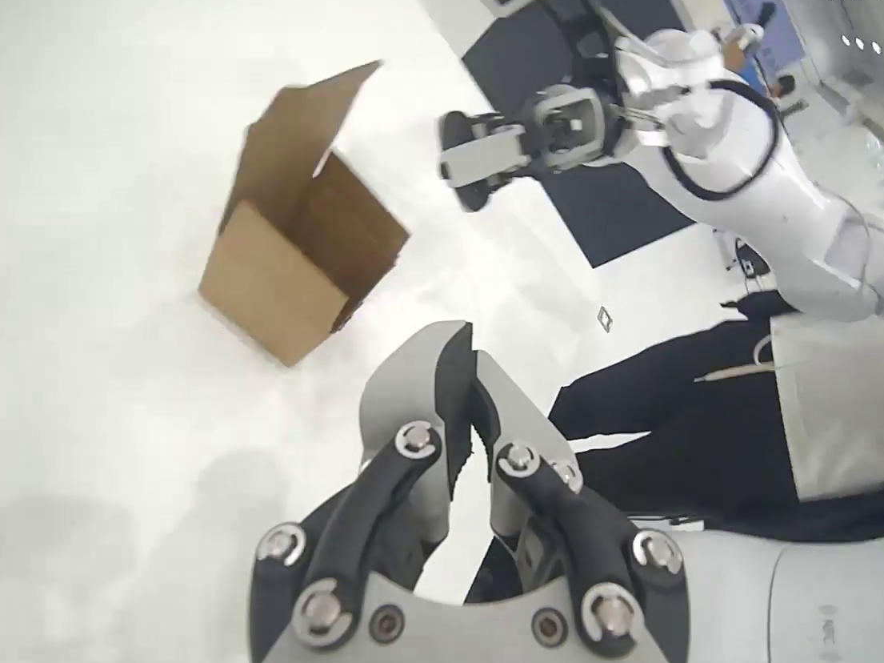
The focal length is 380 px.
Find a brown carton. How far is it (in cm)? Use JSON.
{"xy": [297, 269], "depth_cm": 20.2}
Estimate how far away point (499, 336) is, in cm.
45.8
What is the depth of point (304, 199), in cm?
25.6
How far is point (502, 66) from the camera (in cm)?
103.6
